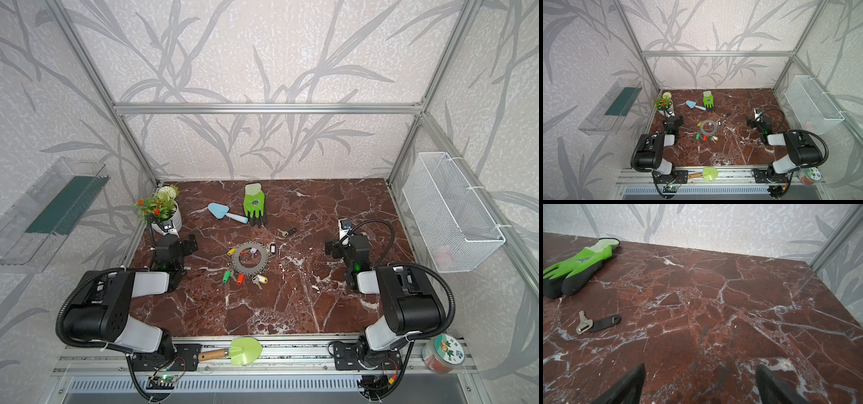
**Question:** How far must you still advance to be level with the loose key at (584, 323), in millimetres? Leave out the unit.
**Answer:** 102

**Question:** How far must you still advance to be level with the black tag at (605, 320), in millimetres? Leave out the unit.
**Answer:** 109

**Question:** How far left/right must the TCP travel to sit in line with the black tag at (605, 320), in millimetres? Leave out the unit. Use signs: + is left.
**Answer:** +166

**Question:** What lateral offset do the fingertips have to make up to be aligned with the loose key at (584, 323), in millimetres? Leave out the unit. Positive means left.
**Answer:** +198

